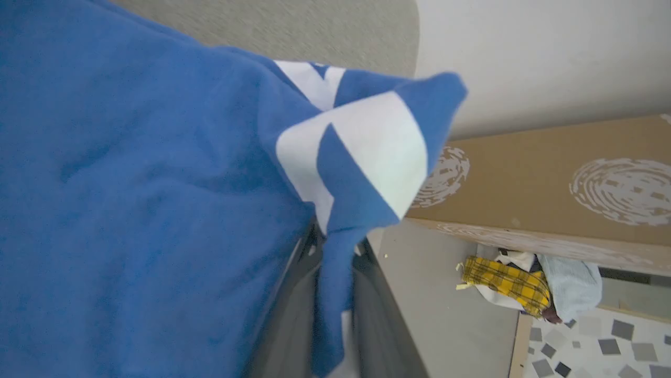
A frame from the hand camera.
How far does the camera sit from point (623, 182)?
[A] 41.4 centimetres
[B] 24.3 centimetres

[A] 41.4 centimetres

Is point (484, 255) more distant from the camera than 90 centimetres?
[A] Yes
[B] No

[A] Yes

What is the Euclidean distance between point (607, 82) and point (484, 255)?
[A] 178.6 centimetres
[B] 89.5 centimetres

[B] 89.5 centimetres

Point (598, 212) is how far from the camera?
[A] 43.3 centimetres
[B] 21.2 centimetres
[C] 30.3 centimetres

[A] 43.3 centimetres

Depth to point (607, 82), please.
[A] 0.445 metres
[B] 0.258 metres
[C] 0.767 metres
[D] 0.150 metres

[A] 0.445 metres

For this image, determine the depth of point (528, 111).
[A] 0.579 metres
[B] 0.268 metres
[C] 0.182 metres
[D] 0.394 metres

[A] 0.579 metres

